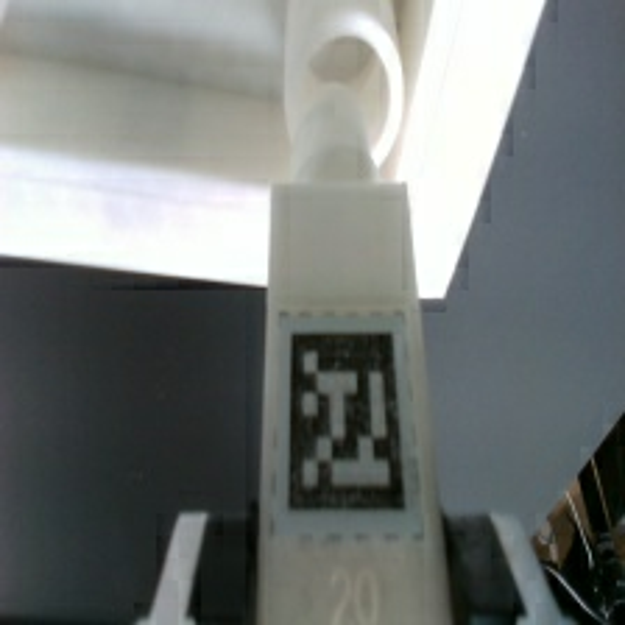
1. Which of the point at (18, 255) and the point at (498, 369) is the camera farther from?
the point at (498, 369)
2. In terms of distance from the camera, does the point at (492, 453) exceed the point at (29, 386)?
yes
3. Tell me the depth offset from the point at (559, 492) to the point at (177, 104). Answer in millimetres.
about -155 mm
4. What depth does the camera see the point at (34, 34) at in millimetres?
about 139 mm
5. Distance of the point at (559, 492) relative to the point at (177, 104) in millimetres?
about 282 mm
